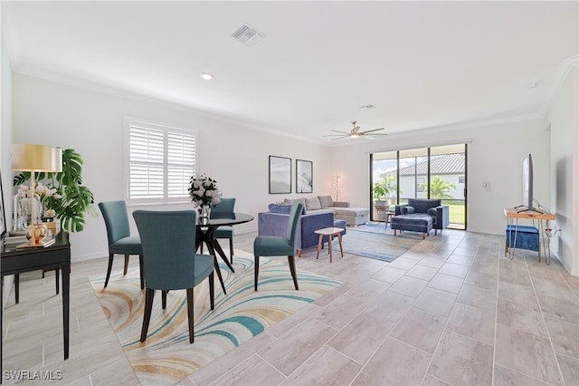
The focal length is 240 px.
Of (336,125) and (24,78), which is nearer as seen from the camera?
(24,78)

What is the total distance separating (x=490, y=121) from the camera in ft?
19.1

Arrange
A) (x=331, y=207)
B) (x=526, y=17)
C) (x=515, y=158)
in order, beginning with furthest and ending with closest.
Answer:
(x=331, y=207)
(x=515, y=158)
(x=526, y=17)

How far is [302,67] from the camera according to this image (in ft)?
10.6

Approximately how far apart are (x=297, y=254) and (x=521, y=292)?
2856 mm

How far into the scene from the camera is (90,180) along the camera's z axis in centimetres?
384

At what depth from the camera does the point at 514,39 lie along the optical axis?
2.63m

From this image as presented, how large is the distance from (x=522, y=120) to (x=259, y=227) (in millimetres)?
6377

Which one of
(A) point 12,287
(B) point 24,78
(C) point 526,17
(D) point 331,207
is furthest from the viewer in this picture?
(D) point 331,207

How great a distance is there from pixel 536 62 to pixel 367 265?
344 cm

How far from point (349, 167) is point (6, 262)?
319 inches

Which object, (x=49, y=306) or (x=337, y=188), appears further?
(x=337, y=188)

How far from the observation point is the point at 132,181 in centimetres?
427

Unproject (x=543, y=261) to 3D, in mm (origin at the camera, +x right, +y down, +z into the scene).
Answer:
(3912, 1053, 3730)

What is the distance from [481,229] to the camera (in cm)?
603

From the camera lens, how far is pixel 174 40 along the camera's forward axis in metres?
2.64

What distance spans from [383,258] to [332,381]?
2758 mm

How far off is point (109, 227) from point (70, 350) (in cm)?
132

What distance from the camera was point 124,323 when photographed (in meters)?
2.12

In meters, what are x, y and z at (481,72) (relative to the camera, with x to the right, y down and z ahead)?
(2.70, -1.69, 3.40)

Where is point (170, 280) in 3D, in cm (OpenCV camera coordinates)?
(-91, 66, 184)

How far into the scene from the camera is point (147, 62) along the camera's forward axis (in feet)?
10.2

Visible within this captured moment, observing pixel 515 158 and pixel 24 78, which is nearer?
pixel 24 78
